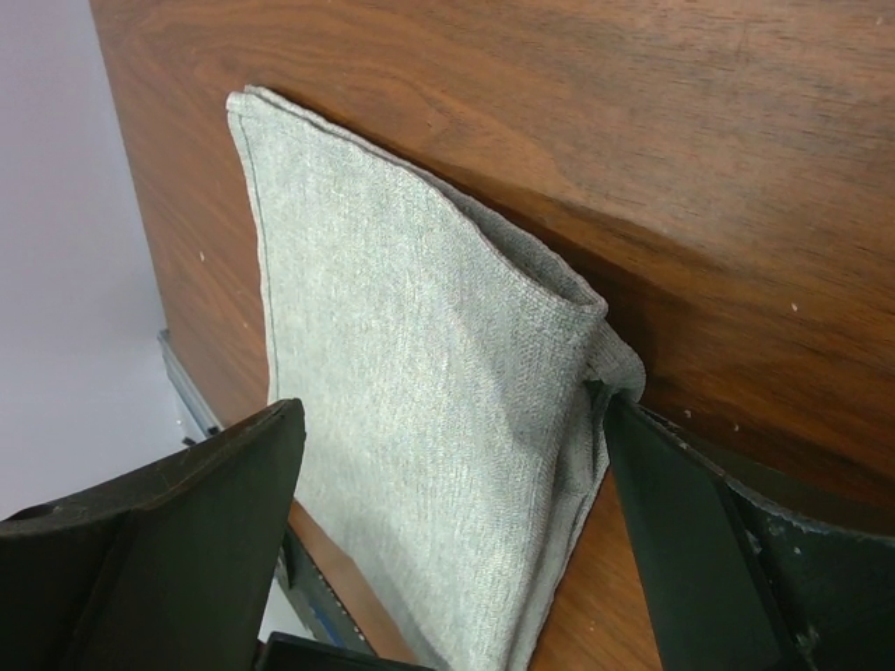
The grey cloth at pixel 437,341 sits 5.6 centimetres from the gripper's fingertips.
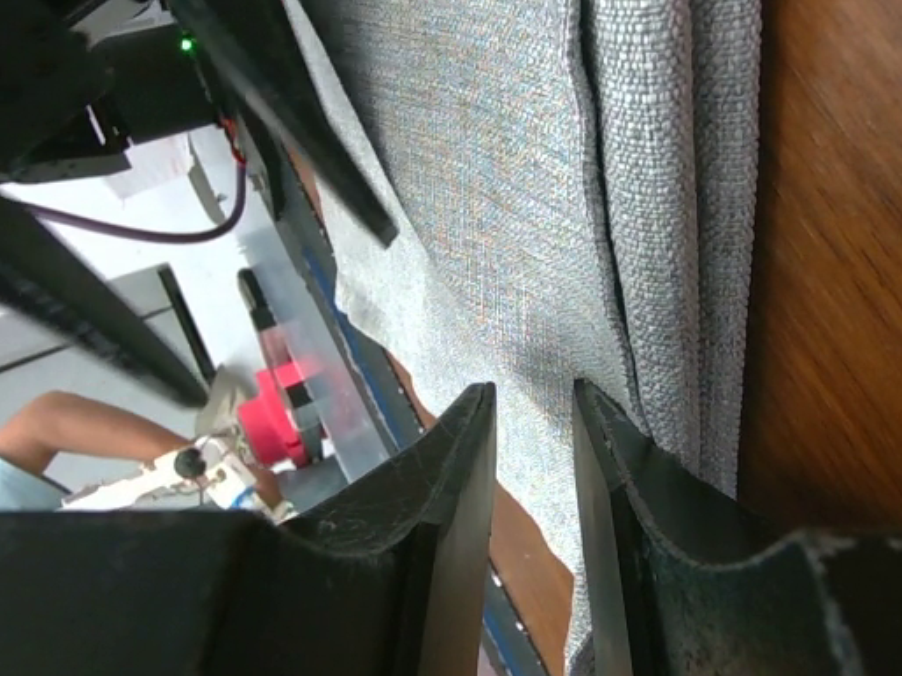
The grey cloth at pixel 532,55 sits 7.0 centimetres from the gripper's fingertips.
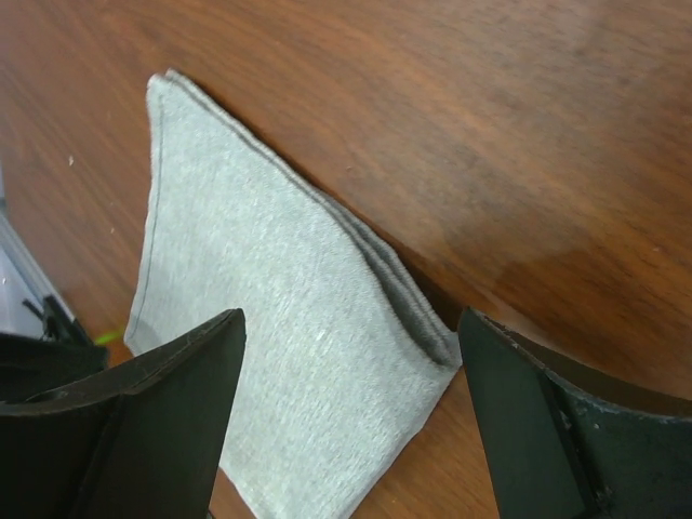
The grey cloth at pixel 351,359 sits 7.9 centimetres from the gripper's fingertips.
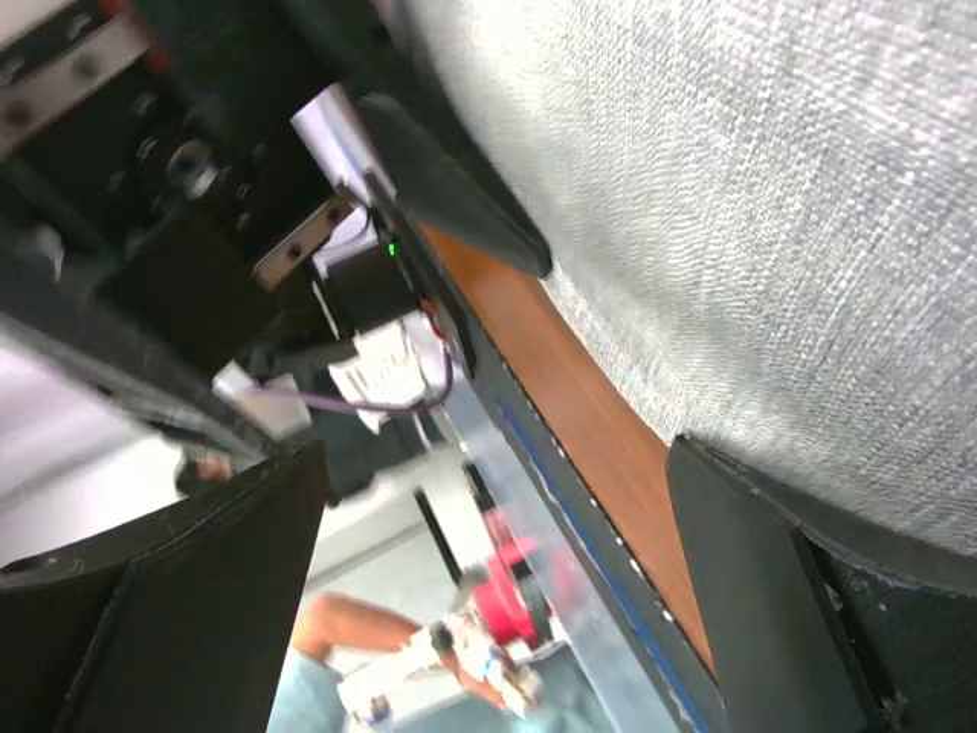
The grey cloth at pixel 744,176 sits 8.8 centimetres from the gripper's fingertips.
